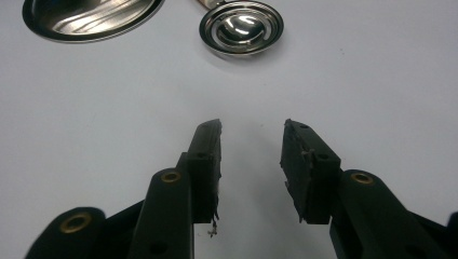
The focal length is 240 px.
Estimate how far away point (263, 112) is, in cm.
17.8
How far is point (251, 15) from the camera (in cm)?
21.0
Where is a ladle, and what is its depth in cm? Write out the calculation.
Position in the image: (241, 29)
Endpoints: (200, 27), (282, 27)
Span in the image = 282 - 200 = 82 px
Actual span: about 7.2 cm
Distance = focal length * actual span / span in the image = 240 * 7.2 / 82 = 21.1 cm
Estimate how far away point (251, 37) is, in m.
0.201
